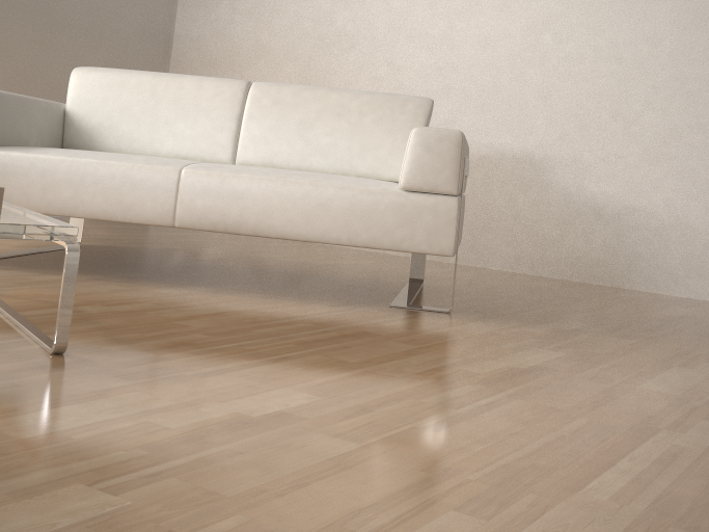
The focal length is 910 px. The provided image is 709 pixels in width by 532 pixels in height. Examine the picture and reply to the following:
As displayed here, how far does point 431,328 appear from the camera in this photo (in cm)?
264

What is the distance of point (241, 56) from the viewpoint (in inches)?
218

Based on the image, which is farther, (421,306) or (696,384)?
(421,306)

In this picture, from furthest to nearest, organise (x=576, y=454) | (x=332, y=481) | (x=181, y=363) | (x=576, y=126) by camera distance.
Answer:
1. (x=576, y=126)
2. (x=181, y=363)
3. (x=576, y=454)
4. (x=332, y=481)

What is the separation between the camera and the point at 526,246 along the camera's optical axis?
14.9 ft

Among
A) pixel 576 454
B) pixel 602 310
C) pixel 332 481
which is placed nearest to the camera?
pixel 332 481

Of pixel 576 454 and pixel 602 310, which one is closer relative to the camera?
pixel 576 454

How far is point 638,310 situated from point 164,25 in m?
3.63

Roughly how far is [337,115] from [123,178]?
0.90 meters

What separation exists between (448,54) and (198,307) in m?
2.60

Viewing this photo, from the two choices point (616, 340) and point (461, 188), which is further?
point (461, 188)

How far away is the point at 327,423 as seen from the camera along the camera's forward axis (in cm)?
158

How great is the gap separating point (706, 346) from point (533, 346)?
64 centimetres

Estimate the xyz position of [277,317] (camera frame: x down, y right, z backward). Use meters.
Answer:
(0.13, -0.21, -2.60)

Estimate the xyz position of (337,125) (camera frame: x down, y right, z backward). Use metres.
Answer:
(-0.53, -0.07, -3.46)

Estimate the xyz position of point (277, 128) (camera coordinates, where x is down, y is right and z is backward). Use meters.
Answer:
(-0.52, -0.30, -3.49)

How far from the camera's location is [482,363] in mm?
2208

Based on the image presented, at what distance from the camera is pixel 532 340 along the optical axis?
2.60 metres

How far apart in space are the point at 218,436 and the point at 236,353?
0.61 metres

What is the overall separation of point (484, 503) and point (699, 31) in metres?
3.41

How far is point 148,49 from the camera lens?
567 cm

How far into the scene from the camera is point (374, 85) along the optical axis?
5.01 metres

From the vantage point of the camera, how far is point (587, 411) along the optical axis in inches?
71.6
